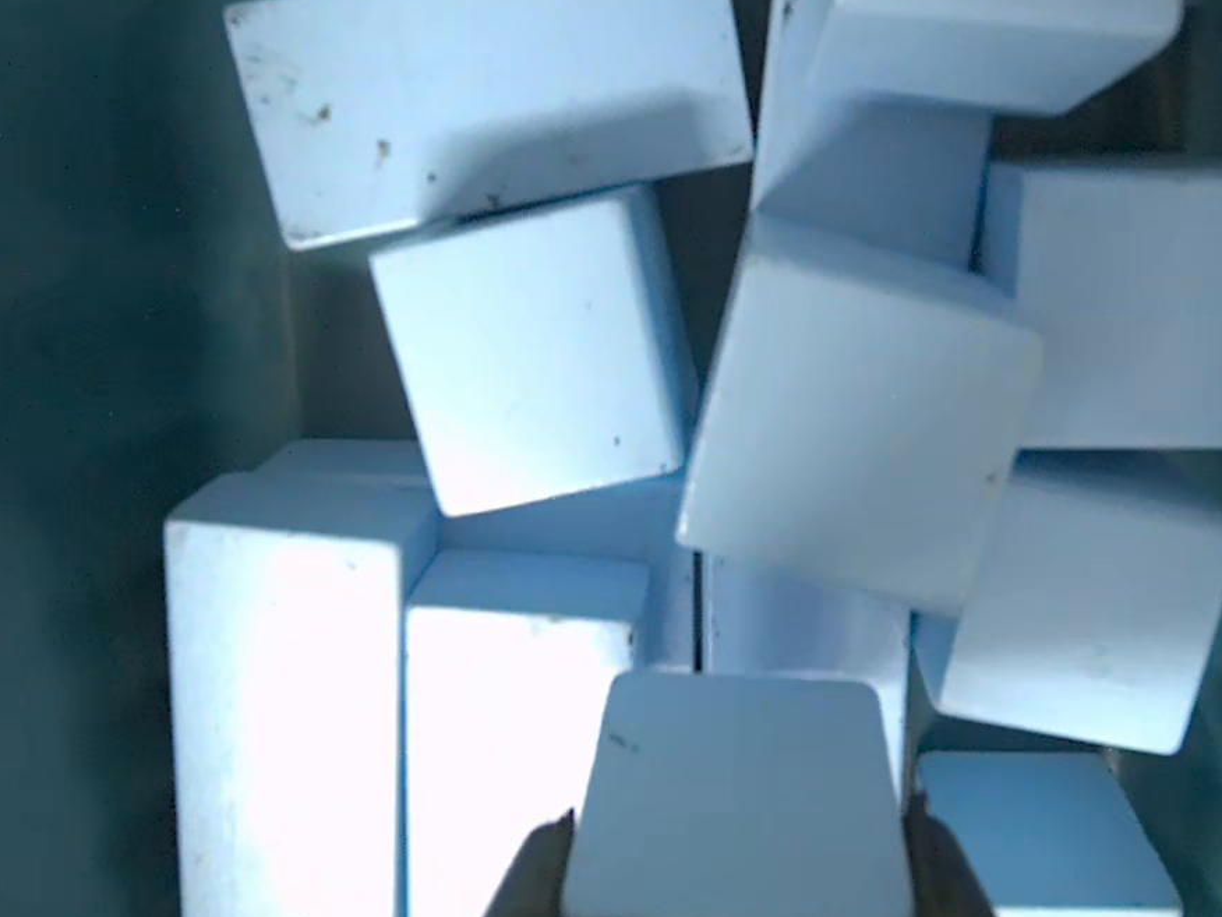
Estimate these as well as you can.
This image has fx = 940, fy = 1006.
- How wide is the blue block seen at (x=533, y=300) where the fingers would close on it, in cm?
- Best guess: 3.2 cm.
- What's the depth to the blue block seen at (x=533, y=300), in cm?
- Roughly 10.4 cm from the viewpoint.
